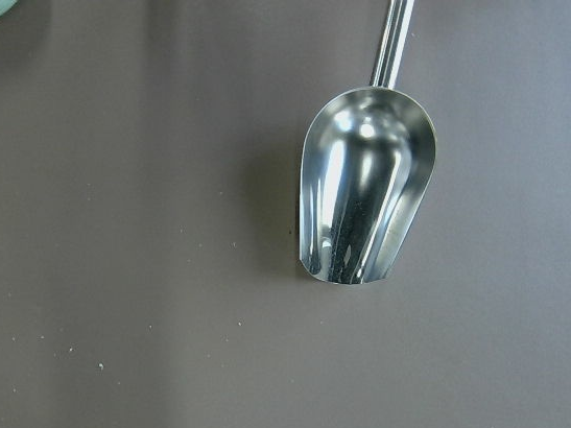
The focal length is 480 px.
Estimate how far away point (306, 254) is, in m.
0.371
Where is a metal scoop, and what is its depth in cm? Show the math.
Location: (370, 143)
Edges: (306, 138), (434, 145)
Apparent size = √((434 − 306)² + (145 − 138)²) = 128 px
Physical size ≈ 9.2 cm
Distance from the camera = focal length × physical size / apparent size = 480 × 9.2 / 128 = 34.5 cm
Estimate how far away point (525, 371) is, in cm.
38.7
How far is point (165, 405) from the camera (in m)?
0.380
